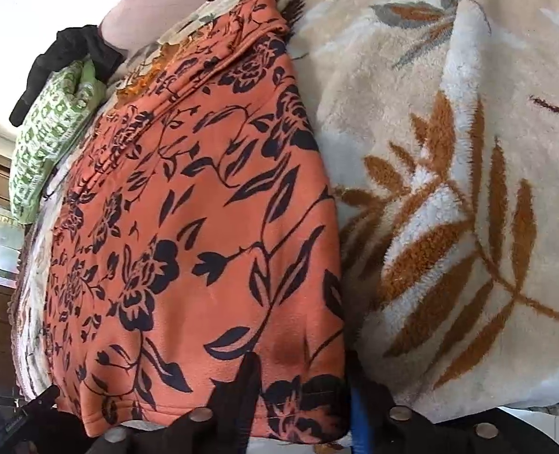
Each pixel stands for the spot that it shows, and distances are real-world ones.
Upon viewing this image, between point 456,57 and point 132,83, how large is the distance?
535 millimetres

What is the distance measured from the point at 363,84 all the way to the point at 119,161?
0.980 ft

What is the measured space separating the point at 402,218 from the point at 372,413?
0.075m

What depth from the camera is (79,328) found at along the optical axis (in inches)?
9.37

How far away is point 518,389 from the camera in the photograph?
0.078 m

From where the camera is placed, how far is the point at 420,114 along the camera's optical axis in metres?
0.131

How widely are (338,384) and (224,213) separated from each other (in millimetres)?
114

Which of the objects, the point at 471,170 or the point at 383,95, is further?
the point at 383,95

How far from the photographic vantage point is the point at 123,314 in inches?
7.09

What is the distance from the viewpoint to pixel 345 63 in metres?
0.176

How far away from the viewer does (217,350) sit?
13.9 cm

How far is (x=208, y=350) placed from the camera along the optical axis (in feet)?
0.466

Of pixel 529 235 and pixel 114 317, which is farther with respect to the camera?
pixel 114 317

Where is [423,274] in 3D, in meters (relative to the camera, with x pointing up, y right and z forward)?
(-0.016, 0.053, 0.097)

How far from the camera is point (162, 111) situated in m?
0.293

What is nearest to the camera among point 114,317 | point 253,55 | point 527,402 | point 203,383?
point 527,402

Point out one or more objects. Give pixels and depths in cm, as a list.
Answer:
- blanket [504,210]: 9.4 cm

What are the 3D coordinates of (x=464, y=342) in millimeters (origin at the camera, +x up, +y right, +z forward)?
(-43, 74, 91)
